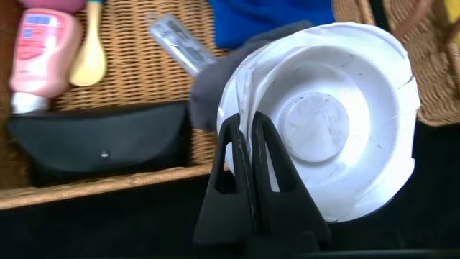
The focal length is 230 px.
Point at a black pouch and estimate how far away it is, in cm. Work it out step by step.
Pixel: (104, 141)
Endpoints: (25, 150), (190, 135)
Span in the image = √((190 − 25)² + (150 − 135)²) = 166 px
Real span ≈ 15.9 cm
Distance = focal length × real span / span in the image = 230 × 15.9 / 166 = 22.0 cm
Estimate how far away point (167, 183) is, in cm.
26.4
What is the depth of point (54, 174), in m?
0.231
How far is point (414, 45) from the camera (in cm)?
29.8
